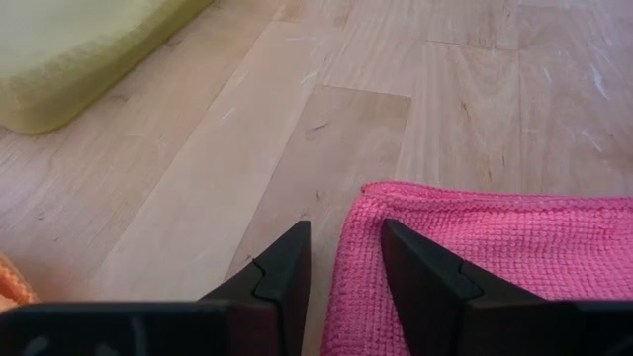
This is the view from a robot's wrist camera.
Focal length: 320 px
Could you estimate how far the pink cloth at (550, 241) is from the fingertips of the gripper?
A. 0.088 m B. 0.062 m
B.
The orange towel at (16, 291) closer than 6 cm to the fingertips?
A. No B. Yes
A.
